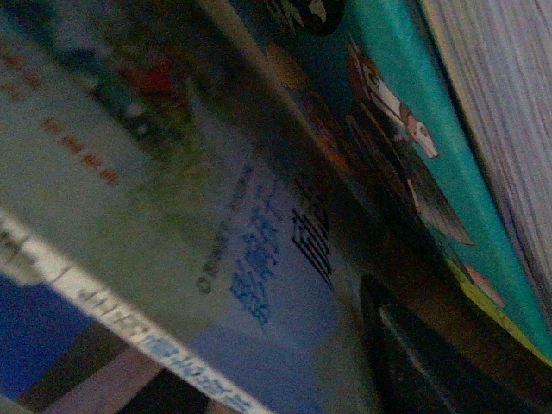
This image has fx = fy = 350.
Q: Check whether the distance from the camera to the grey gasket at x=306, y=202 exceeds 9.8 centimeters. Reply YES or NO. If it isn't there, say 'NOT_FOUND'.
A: NOT_FOUND
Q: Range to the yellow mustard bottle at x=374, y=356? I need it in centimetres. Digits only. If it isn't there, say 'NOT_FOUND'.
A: NOT_FOUND
